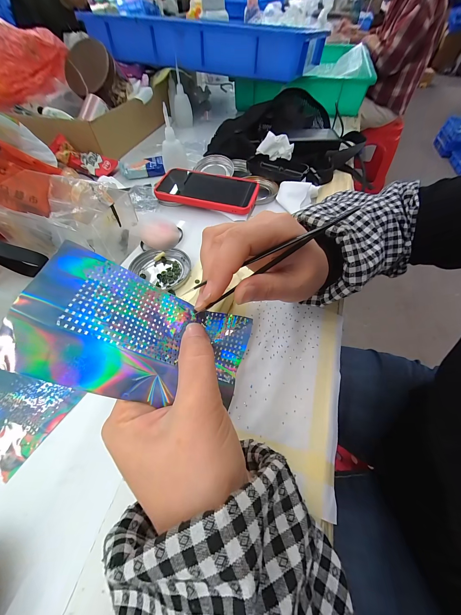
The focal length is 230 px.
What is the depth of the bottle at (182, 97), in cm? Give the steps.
Endpoints: (175, 56), (183, 128)
Actual span ≈ 18.2 cm
Span in the image = √((183 - 175)² + (128 - 56)²) = 72 px
Depth = focal length · actual span / span in the image = 230 · 18.2 / 72 = 58.1 cm
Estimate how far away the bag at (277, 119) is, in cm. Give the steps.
Endpoints: (212, 136), (365, 144)
Actual span ≈ 30.9 cm
Span in the image = √((365 - 212)² + (144 - 136)²) = 153 px
Depth = focal length · actual span / span in the image = 230 · 30.9 / 153 = 46.5 cm
